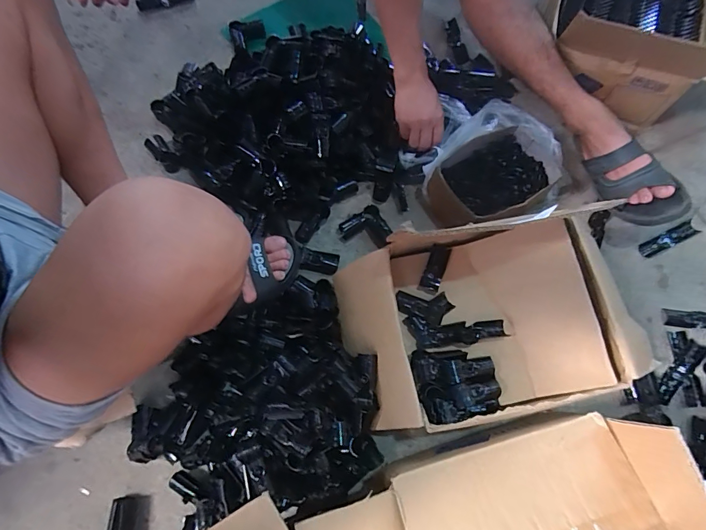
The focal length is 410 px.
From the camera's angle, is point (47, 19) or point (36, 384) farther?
point (47, 19)

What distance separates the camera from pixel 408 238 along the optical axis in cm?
66.7

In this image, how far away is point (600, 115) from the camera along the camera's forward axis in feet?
2.511

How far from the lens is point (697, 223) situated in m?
0.819

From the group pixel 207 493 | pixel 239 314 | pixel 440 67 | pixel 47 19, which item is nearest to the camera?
pixel 47 19

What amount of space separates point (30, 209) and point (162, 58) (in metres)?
0.539

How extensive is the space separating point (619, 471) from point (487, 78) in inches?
30.14

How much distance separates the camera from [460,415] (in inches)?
23.16

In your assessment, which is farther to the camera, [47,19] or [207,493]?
[207,493]

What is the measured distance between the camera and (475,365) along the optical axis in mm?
620

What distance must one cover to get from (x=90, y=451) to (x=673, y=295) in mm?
1060

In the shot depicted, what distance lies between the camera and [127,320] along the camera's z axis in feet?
1.013

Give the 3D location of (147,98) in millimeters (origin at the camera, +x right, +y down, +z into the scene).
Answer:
(-435, -353, 869)

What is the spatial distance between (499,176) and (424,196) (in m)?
0.148

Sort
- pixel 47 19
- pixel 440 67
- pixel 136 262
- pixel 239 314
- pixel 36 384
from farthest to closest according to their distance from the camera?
1. pixel 440 67
2. pixel 239 314
3. pixel 47 19
4. pixel 36 384
5. pixel 136 262

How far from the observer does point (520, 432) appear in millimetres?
563

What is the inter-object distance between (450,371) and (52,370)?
0.483 m

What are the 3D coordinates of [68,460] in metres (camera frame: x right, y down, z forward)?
(-0.456, 0.313, 0.657)

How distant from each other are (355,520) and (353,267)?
1.169 feet

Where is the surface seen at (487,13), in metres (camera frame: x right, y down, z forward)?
(0.227, -0.423, 0.691)

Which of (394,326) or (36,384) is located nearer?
(36,384)

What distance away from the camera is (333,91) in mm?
746

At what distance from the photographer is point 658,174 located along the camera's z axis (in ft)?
2.394
